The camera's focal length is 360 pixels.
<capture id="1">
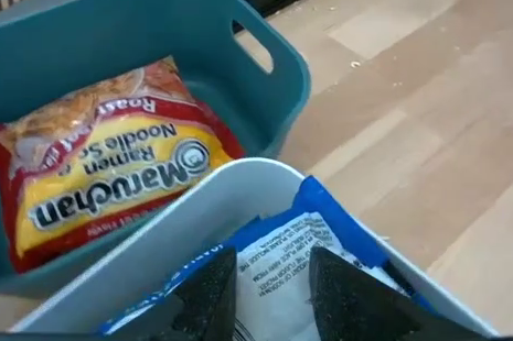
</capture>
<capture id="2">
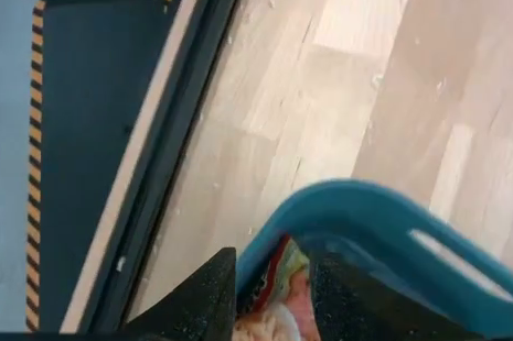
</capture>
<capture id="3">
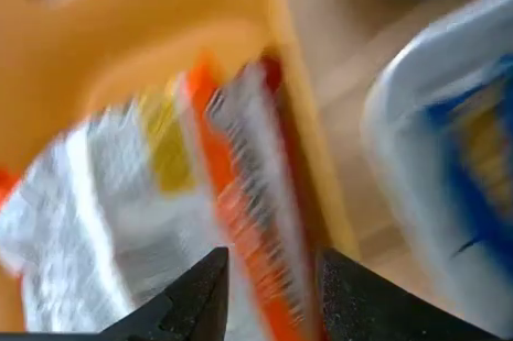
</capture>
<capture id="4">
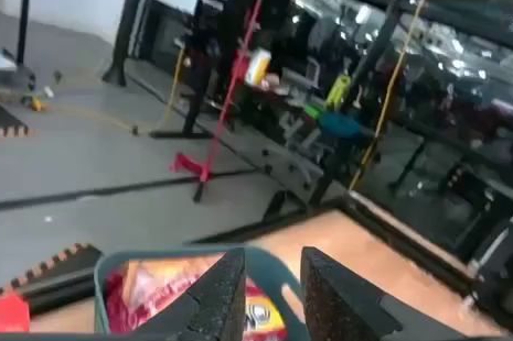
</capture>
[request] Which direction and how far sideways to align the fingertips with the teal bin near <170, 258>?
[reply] Left 75 mm
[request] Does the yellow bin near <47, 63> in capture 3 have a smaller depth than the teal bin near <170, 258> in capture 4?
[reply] Yes
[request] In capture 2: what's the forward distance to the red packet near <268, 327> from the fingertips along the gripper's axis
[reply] 34 mm
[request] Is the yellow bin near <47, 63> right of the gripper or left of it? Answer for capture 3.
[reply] Left
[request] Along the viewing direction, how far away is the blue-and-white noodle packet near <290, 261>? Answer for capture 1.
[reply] 107 mm
